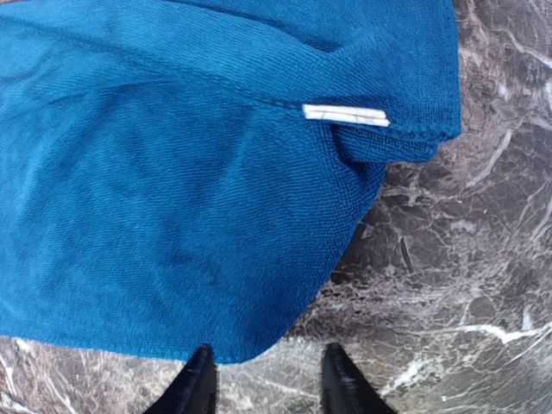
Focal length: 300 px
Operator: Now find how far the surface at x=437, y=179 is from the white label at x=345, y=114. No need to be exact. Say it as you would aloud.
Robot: Five centimetres
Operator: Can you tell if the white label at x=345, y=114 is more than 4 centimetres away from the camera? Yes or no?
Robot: Yes
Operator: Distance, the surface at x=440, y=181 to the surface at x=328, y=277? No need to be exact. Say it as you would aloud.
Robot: Six centimetres
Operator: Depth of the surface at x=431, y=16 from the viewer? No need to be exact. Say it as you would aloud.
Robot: Ten centimetres
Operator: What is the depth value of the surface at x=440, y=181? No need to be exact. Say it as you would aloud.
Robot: Eleven centimetres
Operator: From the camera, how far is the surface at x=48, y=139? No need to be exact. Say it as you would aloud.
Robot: Eleven centimetres
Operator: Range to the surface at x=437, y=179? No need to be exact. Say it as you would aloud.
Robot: Eleven centimetres
